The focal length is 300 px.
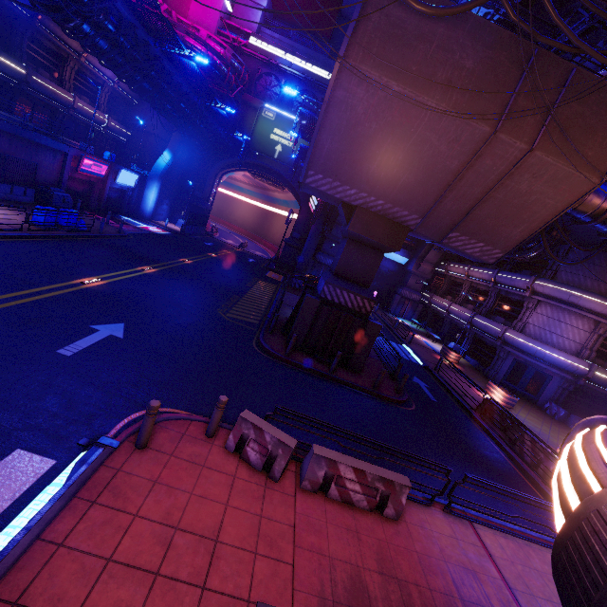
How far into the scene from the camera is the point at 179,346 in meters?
11.2

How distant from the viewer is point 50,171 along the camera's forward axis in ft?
75.4

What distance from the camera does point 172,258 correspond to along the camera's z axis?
924 inches

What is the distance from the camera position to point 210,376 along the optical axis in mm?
10141

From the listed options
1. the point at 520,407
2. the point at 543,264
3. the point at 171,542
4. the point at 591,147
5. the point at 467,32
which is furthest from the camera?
the point at 543,264

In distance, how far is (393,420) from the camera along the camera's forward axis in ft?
40.4

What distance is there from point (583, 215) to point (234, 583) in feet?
58.6

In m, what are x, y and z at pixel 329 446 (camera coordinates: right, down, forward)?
(0.78, 4.28, 9.10)

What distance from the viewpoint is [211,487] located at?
6047 millimetres

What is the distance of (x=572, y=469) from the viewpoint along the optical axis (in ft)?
6.89

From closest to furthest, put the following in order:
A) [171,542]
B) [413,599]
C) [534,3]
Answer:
1. [171,542]
2. [413,599]
3. [534,3]

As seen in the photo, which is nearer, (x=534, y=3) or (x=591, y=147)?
(x=591, y=147)

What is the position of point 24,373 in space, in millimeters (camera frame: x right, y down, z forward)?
(-6590, 1645, 7160)

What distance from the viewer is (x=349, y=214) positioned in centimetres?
1478

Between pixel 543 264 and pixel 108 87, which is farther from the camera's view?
pixel 108 87

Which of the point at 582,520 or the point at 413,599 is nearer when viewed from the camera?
the point at 582,520

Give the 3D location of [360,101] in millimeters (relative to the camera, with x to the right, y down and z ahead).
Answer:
(2007, -7084, 10617)

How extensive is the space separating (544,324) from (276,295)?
21.4 metres

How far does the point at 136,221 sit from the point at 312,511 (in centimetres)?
3466

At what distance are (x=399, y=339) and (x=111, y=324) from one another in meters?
23.7

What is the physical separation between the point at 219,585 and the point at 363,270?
42.0 ft

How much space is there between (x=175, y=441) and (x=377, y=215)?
12.0m

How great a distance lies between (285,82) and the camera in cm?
4034
